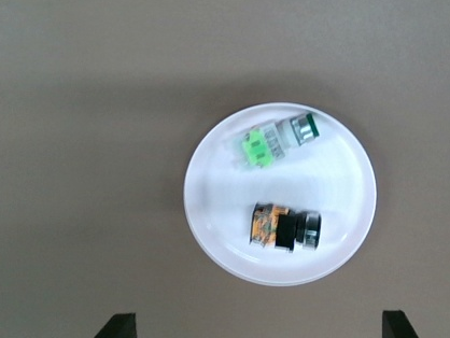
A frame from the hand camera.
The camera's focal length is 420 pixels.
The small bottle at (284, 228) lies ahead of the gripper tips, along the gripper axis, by 0.231 metres.
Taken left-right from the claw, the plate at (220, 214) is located 0.054 metres to the left.
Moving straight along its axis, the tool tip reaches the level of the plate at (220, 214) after 0.259 metres.
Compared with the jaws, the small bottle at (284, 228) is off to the right.
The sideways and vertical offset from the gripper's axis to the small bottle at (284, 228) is 0.011 metres to the right and 0.025 metres down.
